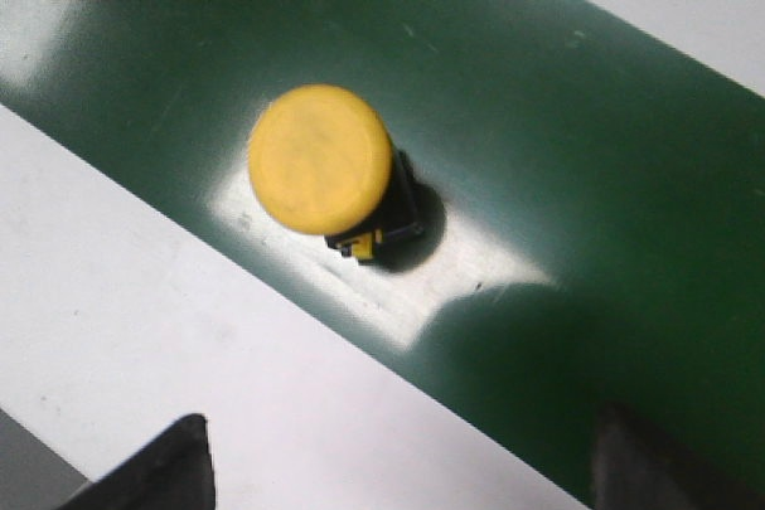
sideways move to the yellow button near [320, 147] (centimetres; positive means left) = 2.4
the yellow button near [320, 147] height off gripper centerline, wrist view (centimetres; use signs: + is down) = -4.8
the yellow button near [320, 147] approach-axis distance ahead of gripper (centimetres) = 6.6
